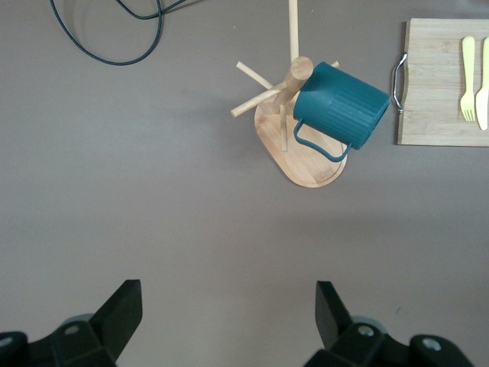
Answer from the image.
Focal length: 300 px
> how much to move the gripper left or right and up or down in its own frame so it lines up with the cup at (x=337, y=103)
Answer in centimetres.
Right 11.6 centimetres, up 14.3 centimetres.
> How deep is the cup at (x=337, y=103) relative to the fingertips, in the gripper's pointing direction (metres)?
0.195 metres.
